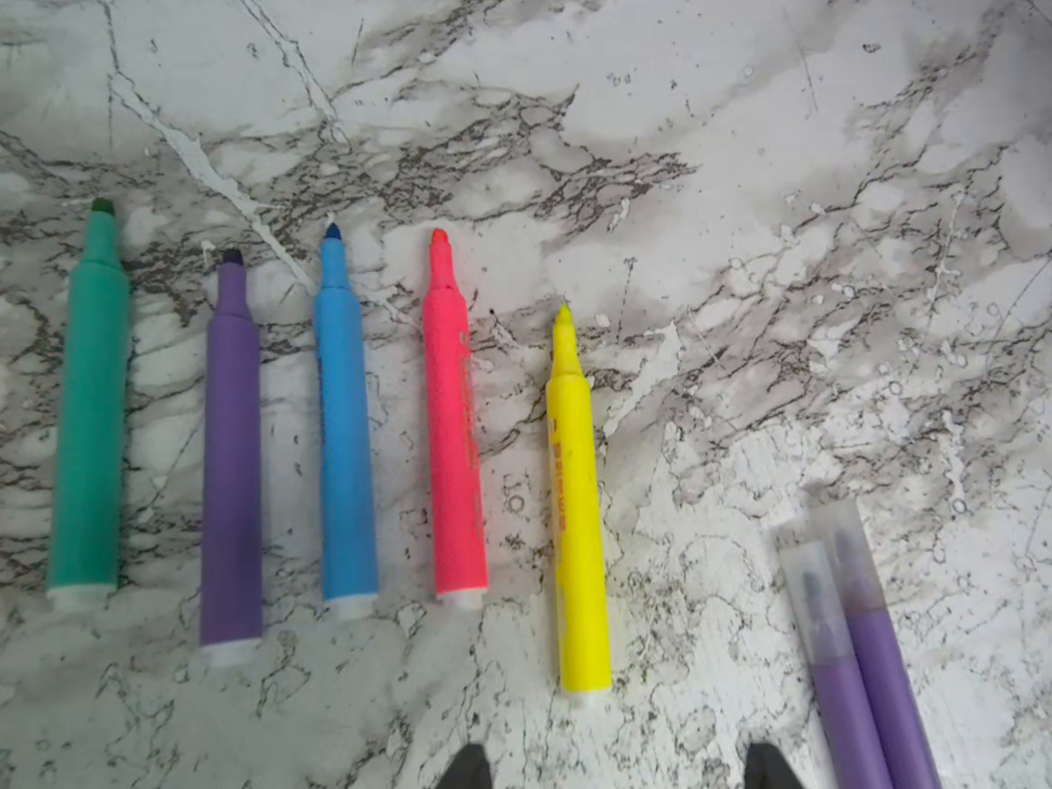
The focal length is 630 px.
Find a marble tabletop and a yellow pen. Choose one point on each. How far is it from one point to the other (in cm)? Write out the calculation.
Marble tabletop: pixel (957, 137), depth ≈ 28.1 cm
Yellow pen: pixel (580, 517), depth ≈ 19.7 cm
Offset across the image ≈ 22.1 cm
Depth offset = 28.1 − 19.7 = 8.4 cm
Total distance = √(offset across the image² + depth offset²) = √(22.1² + 8.4²) = 23.6 cm
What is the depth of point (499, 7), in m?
0.260
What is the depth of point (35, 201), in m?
0.209
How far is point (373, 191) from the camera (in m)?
0.230
